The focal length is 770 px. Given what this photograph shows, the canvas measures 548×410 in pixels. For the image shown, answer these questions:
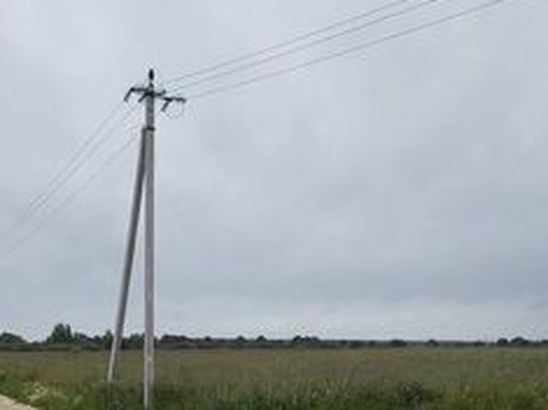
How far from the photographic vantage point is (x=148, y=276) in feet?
69.5

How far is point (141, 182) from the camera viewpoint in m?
22.1

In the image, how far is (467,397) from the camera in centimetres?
1987

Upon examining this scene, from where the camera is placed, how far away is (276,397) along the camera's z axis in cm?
1903

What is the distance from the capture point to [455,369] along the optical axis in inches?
1105

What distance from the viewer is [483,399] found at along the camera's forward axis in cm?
1999

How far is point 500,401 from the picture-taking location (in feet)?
66.4

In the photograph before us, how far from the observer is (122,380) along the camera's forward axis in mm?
23127

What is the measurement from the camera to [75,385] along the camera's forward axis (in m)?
25.0
